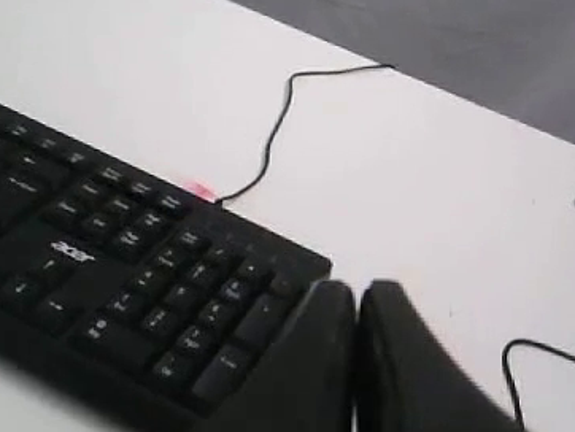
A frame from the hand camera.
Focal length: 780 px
[request] Distance, please: fingertips to the keyboard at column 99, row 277.
Options: 19.9 cm | 13.6 cm | 42.8 cm | 29.2 cm
[reply] 29.2 cm
